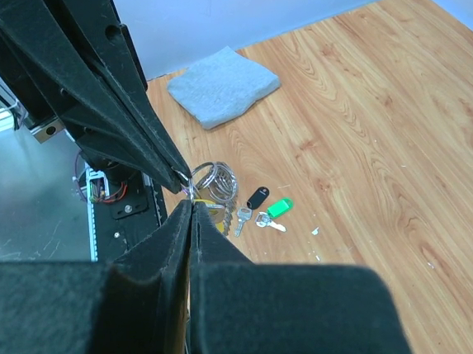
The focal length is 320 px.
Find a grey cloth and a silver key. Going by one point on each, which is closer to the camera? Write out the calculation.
Grey cloth: at (217, 90), depth ≈ 68.5 cm
Silver key: at (244, 214), depth ≈ 54.7 cm
Comparison: 54.7 < 68.5
Closer: silver key
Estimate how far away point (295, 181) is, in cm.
56.3
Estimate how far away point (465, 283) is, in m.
0.430
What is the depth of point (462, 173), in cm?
50.9
